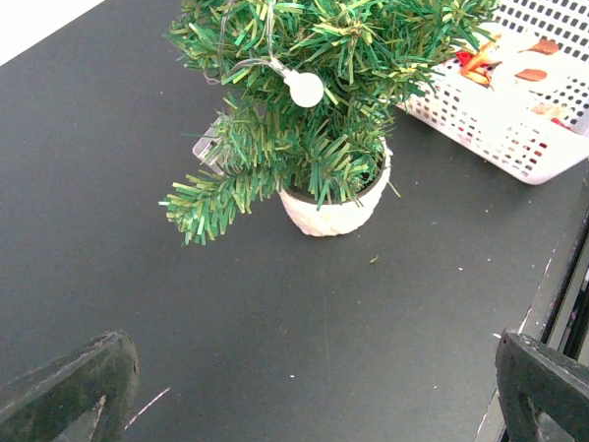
Prompt: distance left right from fingers to the white bulb at (307,85)?
Response: 6 millimetres left.

Prompt: Looking at this photo, what's the depth of the white bulb at (307,85)?
A. 115 millimetres B. 176 millimetres C. 75 millimetres
Response: B

